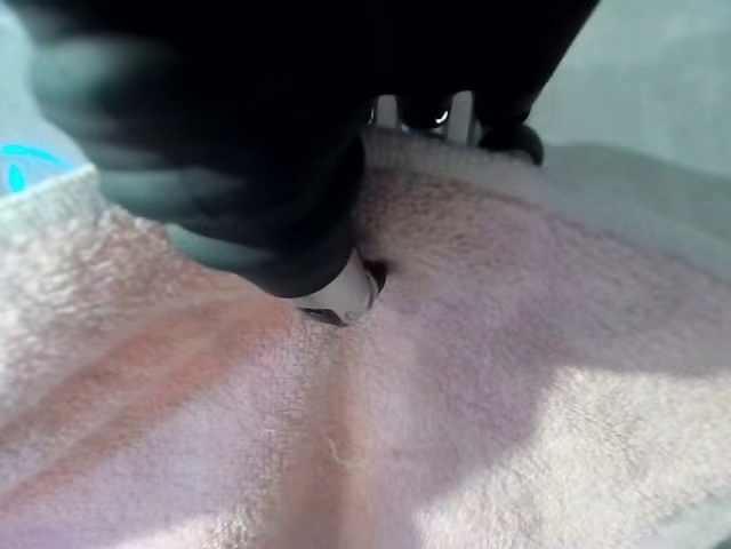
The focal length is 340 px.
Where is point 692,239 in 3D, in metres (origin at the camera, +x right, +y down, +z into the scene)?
(0.121, -0.017, 0.122)

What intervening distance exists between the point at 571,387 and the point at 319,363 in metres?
0.094

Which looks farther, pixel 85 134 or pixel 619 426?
pixel 619 426

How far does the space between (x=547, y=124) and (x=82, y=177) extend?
0.507ft

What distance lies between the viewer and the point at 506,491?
4.93 inches

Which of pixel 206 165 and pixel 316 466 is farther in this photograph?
pixel 316 466

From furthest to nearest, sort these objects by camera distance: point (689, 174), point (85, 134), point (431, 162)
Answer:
point (689, 174)
point (431, 162)
point (85, 134)

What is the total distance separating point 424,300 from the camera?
126mm

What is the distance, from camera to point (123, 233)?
10.7 centimetres

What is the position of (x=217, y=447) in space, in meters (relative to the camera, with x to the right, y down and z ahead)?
(-0.046, 0.054, 0.116)

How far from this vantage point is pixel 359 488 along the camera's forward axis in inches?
4.99

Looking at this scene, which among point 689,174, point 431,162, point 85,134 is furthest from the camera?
point 689,174

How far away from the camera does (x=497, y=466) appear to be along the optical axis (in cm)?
12.6

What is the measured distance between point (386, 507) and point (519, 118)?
0.137 meters

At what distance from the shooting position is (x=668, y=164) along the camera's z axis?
127 millimetres

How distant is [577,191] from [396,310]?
0.244 feet

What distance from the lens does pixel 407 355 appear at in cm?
12.9

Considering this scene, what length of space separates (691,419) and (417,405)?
10.2 cm

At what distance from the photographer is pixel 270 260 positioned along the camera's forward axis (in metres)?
0.075

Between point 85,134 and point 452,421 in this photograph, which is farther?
point 452,421

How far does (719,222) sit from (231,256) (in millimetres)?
172

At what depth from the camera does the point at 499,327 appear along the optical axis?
128 millimetres

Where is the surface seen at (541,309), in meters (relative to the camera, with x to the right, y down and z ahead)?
(0.069, 0.008, 0.128)
